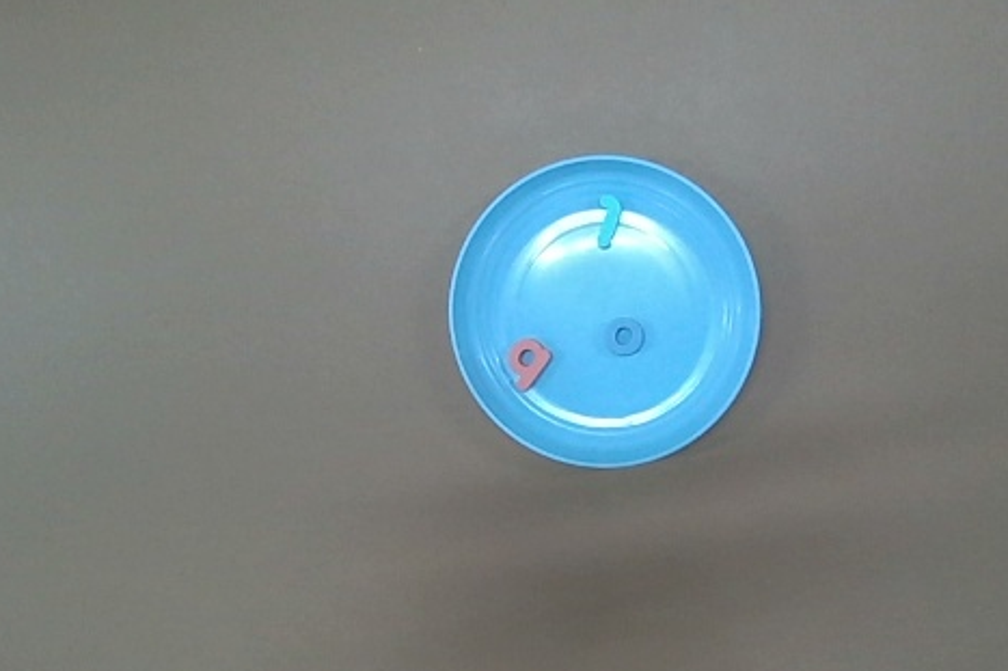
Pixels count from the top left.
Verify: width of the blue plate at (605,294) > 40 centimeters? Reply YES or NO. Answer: NO
